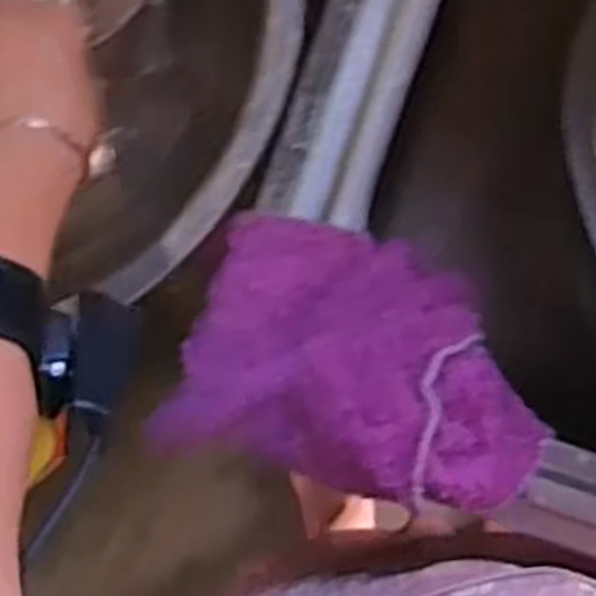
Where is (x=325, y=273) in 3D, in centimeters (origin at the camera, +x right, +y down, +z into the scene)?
(1.4, -1.1, 53.7)

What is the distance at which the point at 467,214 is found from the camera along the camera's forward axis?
0.780 meters

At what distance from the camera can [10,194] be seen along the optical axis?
1.557 ft

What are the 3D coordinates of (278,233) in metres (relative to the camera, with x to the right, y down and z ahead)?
(-0.009, -0.031, 0.537)

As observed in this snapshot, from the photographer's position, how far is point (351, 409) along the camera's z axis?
1.658 ft

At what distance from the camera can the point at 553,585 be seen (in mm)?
449

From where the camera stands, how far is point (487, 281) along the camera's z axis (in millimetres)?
779

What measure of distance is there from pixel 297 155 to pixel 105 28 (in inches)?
4.86

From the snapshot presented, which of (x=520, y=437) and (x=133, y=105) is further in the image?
(x=133, y=105)

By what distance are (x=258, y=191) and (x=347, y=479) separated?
152mm

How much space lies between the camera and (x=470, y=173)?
0.776 m

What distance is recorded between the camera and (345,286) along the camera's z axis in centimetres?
53.9

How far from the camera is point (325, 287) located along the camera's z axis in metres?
0.536

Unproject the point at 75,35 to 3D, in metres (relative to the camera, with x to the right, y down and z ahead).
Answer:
(-0.105, -0.123, 0.530)

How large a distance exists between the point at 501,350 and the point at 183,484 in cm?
65.4

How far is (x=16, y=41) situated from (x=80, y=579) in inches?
35.92

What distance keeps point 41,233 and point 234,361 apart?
4.71 inches

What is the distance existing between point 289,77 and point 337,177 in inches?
2.13

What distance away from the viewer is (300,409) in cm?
52.0

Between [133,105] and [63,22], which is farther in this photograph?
[133,105]
